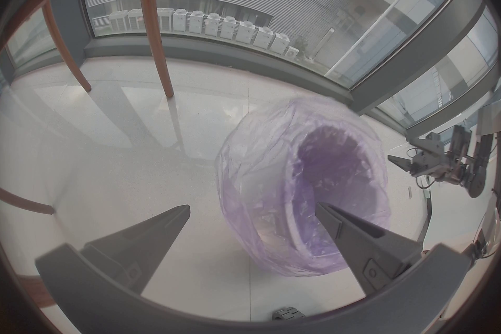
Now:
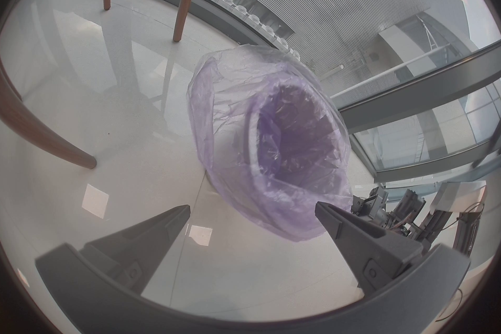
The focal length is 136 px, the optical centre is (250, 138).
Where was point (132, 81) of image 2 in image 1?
[149, 157]
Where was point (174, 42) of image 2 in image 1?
[168, 98]
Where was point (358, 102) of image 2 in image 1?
[366, 74]
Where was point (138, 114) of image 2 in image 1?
[170, 186]
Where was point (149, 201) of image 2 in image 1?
[210, 253]
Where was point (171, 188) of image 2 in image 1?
[224, 237]
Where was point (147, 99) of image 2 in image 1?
[171, 169]
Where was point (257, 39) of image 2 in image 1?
[245, 54]
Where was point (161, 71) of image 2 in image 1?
[170, 135]
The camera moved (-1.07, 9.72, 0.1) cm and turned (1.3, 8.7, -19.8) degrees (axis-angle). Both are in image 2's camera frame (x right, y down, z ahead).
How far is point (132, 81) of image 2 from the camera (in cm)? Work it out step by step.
In image 1: (149, 157)
Lens distortion: too large to triangulate
Estimated depth ≈ 25.1 cm
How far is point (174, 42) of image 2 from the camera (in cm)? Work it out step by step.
In image 1: (168, 98)
Lens distortion: too large to triangulate
Estimated depth ≈ 33.3 cm
